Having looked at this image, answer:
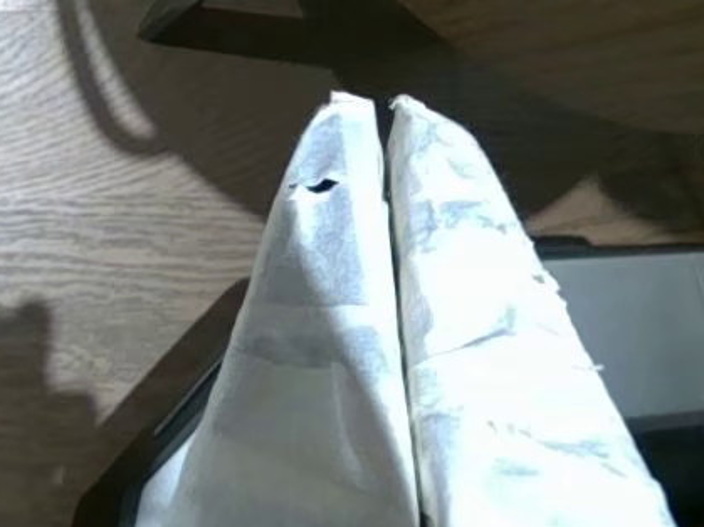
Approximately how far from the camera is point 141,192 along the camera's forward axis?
777 mm

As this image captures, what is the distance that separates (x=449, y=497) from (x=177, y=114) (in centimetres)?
72.8

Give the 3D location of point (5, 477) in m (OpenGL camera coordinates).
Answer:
(-0.241, -0.147, -0.749)

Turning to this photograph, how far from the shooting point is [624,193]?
0.92 meters

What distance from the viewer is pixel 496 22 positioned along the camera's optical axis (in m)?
0.34

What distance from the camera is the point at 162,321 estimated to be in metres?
0.79

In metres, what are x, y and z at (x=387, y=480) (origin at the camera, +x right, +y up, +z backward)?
(0.002, -0.016, -0.080)

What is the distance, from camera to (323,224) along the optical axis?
0.331ft

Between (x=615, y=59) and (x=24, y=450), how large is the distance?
562 mm

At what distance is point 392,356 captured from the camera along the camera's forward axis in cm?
9.1

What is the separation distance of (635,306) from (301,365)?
21.79 inches

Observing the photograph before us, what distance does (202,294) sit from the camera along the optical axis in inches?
31.36

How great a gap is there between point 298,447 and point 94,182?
710 millimetres

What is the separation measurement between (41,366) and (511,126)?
0.41 m

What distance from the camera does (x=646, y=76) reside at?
0.32m

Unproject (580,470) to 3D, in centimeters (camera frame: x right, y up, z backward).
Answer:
(1.6, -1.5, -8.3)

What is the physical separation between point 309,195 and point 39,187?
0.68 metres

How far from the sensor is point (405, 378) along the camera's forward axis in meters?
0.09
